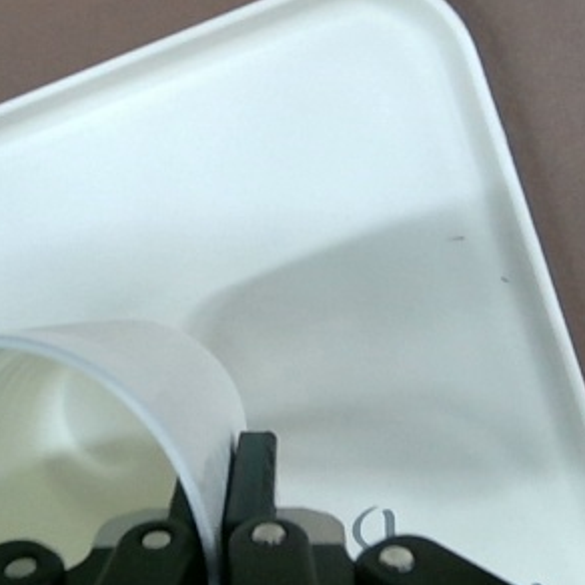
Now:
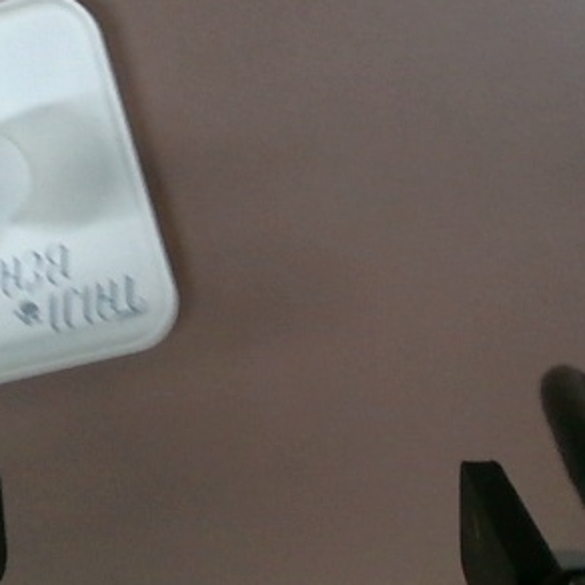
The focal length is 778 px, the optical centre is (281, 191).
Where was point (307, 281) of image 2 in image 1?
out of view
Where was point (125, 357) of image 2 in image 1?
out of view
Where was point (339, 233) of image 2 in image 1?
out of view
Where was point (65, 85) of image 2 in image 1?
[386, 163]
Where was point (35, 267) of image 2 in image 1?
hidden
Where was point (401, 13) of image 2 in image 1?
out of view
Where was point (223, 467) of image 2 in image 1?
out of view
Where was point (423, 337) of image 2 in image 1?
out of view
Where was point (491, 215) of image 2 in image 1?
out of view
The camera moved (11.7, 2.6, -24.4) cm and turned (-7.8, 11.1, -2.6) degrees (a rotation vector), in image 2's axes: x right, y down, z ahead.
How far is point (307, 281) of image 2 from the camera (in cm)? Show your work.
Same point in image 1: out of view, so can't triangulate
Estimated depth ≈ 47.3 cm
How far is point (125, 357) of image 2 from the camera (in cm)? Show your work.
Same point in image 1: out of view, so can't triangulate
Estimated depth ≈ 49.0 cm
